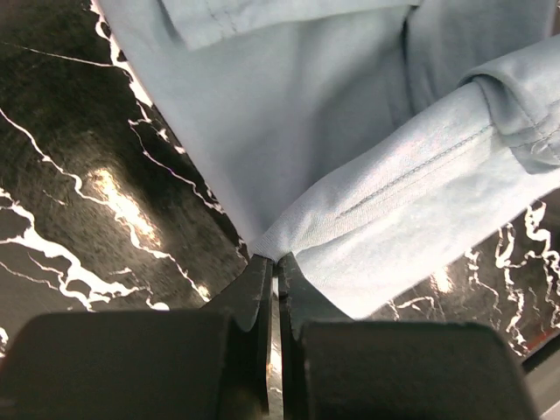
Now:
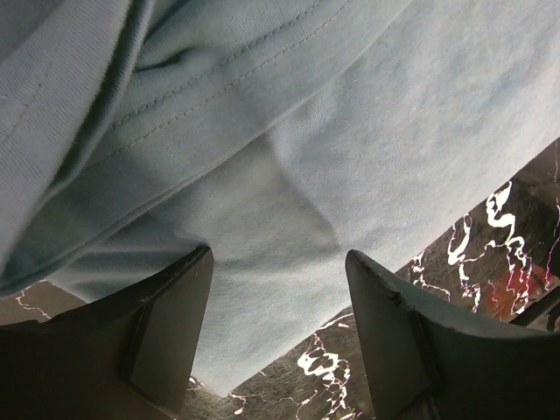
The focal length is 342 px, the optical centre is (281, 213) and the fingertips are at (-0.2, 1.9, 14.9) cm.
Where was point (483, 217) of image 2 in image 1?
[522, 229]
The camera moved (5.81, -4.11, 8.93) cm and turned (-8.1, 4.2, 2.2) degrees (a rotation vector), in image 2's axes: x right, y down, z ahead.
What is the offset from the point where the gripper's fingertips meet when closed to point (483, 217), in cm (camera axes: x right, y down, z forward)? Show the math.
Match in image 1: (522, 229)
Lens distortion: small
Without the rotation = (522, 229) rotated by (8.1, -4.2, -2.2) degrees = (487, 172)
Shift in y = 172 − 217 = -45 px
Pixels from centre = 172 − 213 = -41 px
Depth = (focal length × move down − pixels from centre × move ahead) / shift = (342 × (-4.11) − (-41) × 8.93) / (-45) = (-1405.62 − (-366.13)) / (-45) = -1039.49 / (-45) = 23.1 cm
Right of the camera ≈ 13.8 cm
Down from the camera ≈ 0.3 cm
Offset = (right, down, depth) − fingertips = (13.8, 0.3, 23.1) − (-0.2, 1.9, 14.9) = (14.0, -1.6, 8.2) cm
Between the fingers? no
